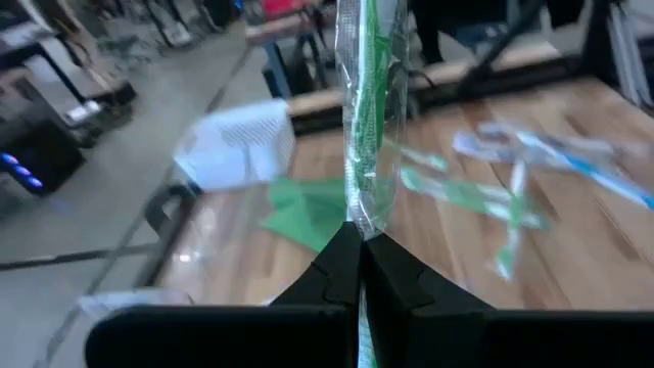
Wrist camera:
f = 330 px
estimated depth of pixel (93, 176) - 287.3 cm
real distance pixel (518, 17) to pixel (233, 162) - 51.8 cm
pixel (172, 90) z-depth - 407.7 cm
